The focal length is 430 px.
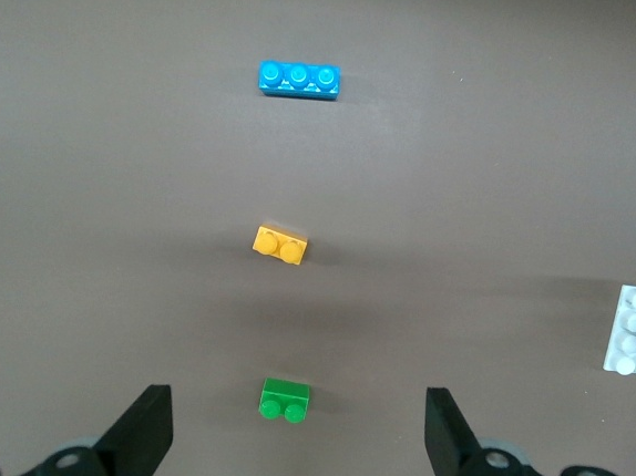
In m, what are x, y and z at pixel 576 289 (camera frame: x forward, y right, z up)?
(0.588, 0.361, -0.072)

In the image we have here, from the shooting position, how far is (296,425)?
0.618 meters

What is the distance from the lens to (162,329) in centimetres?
59.4

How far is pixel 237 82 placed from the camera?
54.2 cm

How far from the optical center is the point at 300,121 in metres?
0.550

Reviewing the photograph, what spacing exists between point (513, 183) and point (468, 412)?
333 millimetres

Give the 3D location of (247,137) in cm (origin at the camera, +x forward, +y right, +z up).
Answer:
(55.4, -9.0, 12.9)

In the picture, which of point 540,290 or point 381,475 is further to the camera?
point 381,475

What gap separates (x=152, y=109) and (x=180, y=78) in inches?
2.09

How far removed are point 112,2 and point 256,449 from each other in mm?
627

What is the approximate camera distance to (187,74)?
54.1 cm

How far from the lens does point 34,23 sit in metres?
0.530

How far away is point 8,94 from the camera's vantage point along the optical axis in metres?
0.544

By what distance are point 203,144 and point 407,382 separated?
0.430 m

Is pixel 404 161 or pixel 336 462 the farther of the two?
pixel 336 462

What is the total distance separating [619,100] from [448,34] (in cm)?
24.4

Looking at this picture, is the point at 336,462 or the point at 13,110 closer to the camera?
the point at 13,110

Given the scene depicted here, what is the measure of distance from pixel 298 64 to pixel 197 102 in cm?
14.2

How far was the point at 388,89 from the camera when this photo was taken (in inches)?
21.43

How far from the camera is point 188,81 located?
54.2cm

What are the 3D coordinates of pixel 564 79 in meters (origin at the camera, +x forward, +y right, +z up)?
(0.543, 0.319, 0.206)
